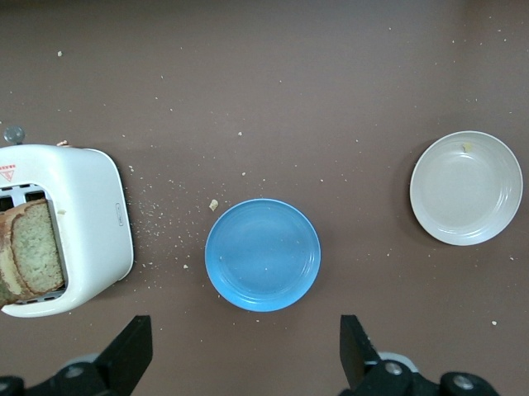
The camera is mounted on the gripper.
The lateral and vertical move bringing the gripper in line with the white toaster near [78, 179] is 23.9 centimeters to the left and 6.9 centimeters up.
By my estimate, the blue plate near [263, 253] is 56.4 centimeters from the camera.
Right now, the top bread slice near [30, 261] is 32.0 centimeters from the gripper tips.
The approach depth from the fingertips to the white toaster near [78, 179] is about 26.0 centimeters.
